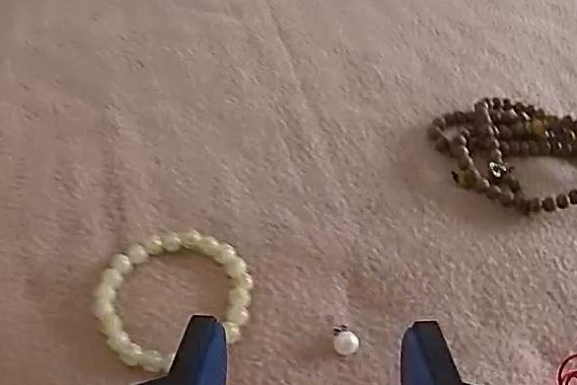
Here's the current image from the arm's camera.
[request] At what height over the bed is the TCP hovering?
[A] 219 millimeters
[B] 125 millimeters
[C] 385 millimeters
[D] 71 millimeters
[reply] [D] 71 millimeters
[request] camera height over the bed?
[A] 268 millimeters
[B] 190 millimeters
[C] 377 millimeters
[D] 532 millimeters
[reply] [B] 190 millimeters
